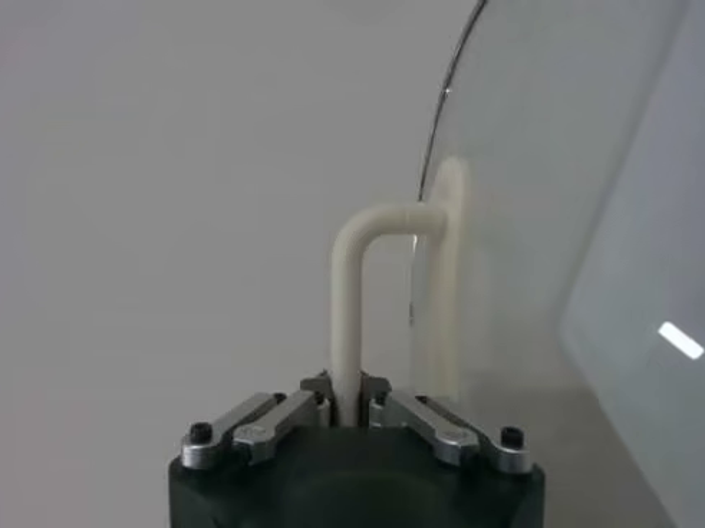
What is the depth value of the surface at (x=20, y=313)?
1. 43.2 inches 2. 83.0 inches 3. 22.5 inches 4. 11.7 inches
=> 3
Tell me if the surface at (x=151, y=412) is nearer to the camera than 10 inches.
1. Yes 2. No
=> 2
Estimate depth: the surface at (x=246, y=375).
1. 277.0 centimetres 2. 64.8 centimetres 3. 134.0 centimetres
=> 2
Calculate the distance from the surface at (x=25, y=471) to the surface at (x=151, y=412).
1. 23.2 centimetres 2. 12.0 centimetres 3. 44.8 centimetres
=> 1
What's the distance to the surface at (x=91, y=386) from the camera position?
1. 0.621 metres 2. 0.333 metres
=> 1
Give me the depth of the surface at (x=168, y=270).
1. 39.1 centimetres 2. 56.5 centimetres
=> 2
